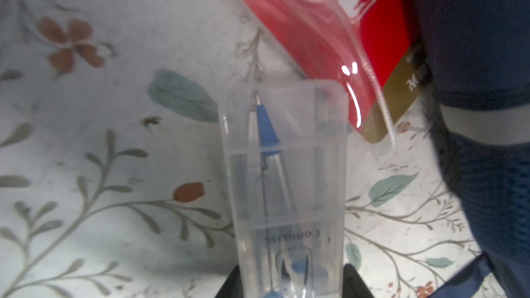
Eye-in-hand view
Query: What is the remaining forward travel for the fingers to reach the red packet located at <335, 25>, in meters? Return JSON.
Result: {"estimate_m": 0.025}
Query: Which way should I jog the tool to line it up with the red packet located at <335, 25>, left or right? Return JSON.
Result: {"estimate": "right"}
